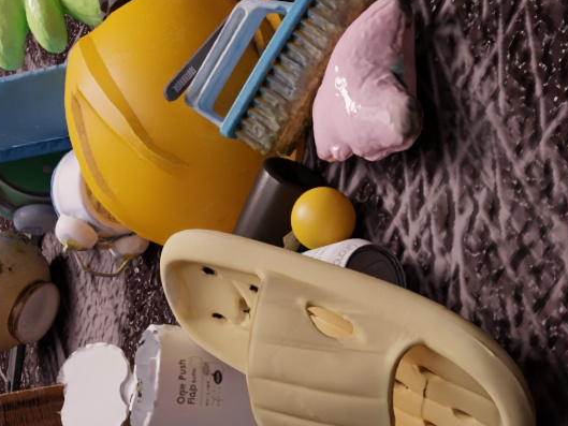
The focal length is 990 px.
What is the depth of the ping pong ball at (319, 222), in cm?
61.2
